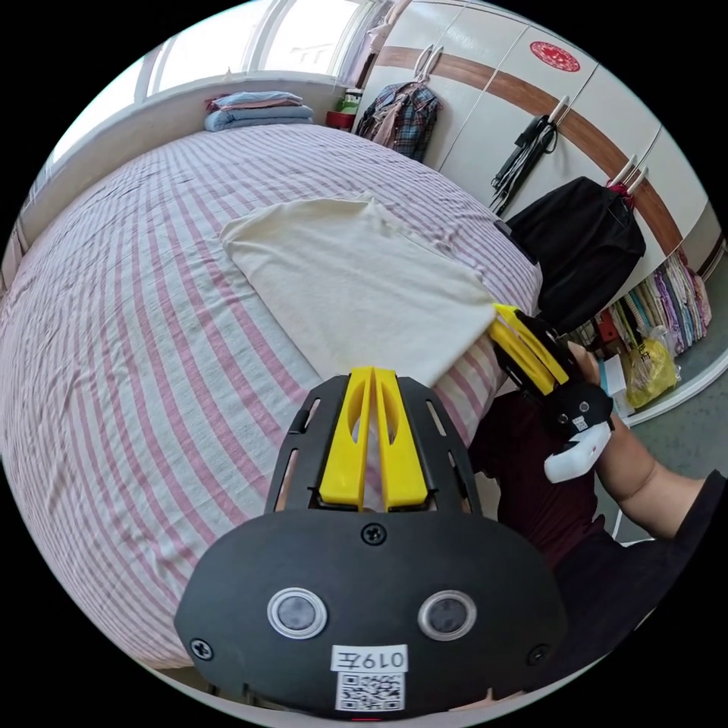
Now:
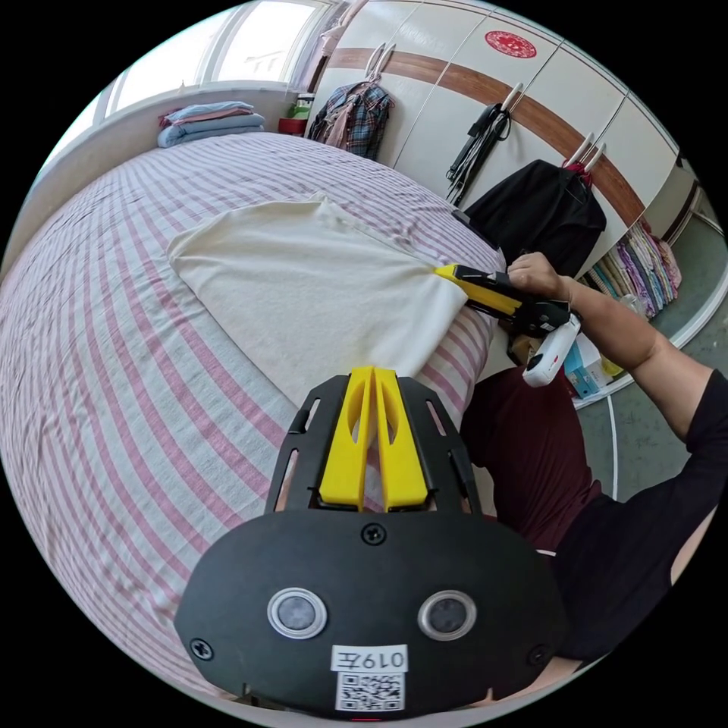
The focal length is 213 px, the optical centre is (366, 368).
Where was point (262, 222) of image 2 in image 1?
[312, 218]
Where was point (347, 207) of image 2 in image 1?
[393, 209]
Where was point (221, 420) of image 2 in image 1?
[262, 392]
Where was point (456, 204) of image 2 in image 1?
[499, 213]
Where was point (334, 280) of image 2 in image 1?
[375, 280]
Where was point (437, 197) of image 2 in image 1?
[480, 205]
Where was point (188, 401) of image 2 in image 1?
[233, 372]
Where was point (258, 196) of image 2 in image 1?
[308, 190]
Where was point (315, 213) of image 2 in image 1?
[361, 213]
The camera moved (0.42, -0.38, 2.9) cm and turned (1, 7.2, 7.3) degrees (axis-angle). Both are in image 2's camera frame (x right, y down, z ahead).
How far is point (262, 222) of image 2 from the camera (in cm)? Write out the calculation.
In image 1: (312, 218)
Lens distortion: too large to triangulate
Estimated depth: about 30.0 cm
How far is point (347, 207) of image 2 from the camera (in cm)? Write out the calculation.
In image 1: (393, 209)
Lens distortion: too large to triangulate
Estimated depth: about 48.2 cm
